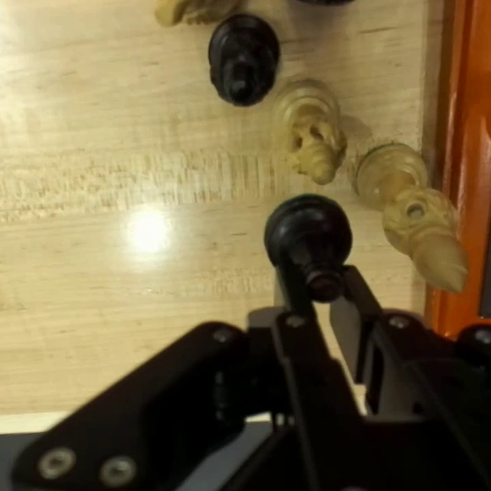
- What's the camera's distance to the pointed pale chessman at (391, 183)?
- 19.5 centimetres
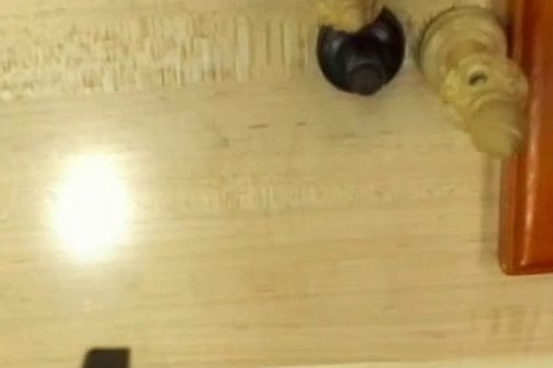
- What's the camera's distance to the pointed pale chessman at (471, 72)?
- 28.4 centimetres
